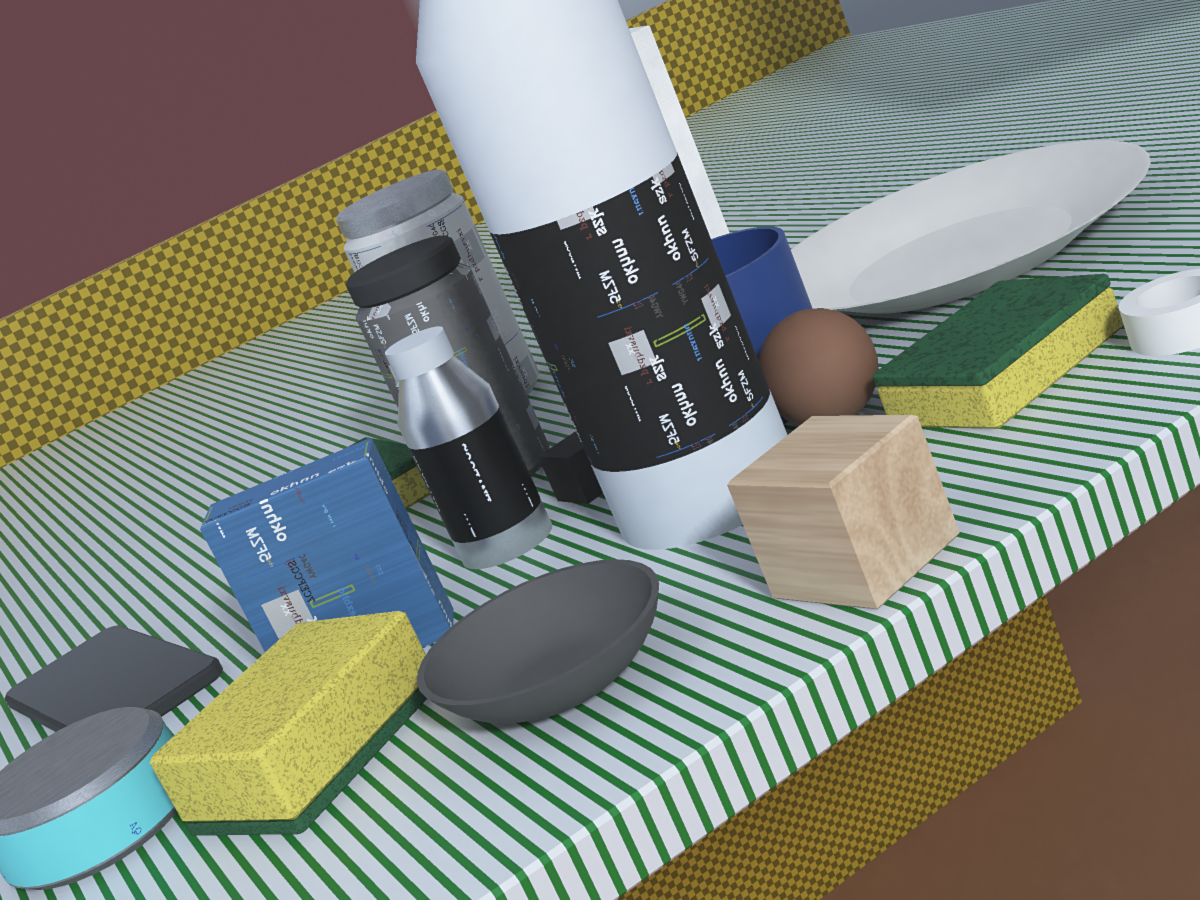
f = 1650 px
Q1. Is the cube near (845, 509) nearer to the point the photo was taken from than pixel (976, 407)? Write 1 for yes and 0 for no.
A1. 1

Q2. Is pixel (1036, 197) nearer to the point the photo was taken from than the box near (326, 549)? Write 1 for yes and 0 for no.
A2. 0

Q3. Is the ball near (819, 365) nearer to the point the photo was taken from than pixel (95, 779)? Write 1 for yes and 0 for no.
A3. 0

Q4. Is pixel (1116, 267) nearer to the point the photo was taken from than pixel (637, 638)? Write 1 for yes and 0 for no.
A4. 0

